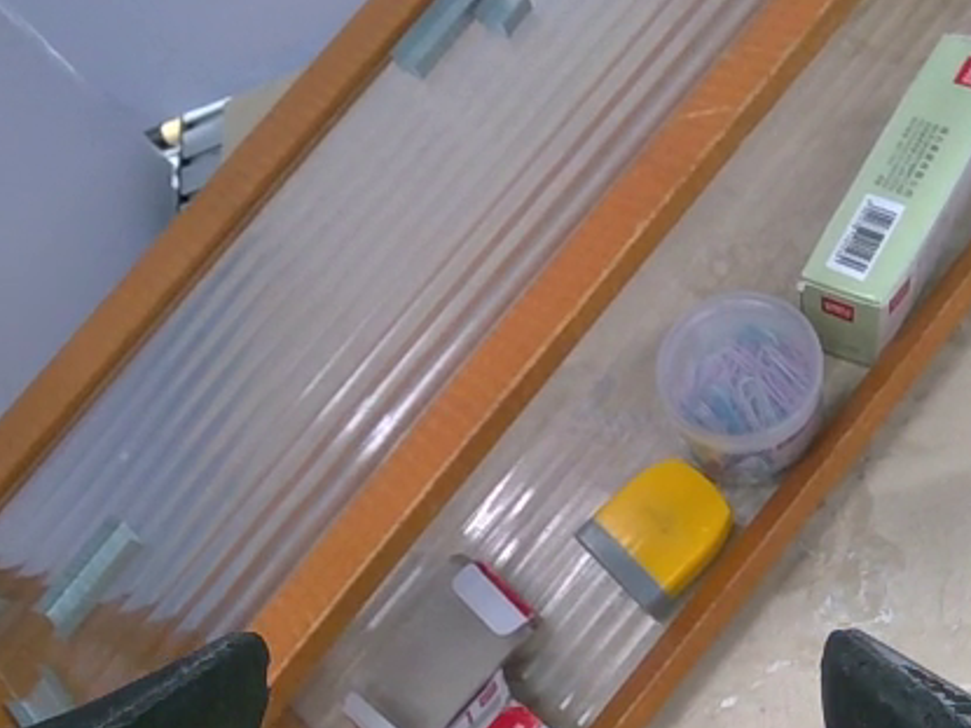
Q: Can you tell how far the green box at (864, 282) is from the camera? (Unit: cm)
A: 32.2 centimetres
Q: Which way is the green box from the fingertips, left or right, and how far? (Unit: cm)
A: 10.6 centimetres to the right
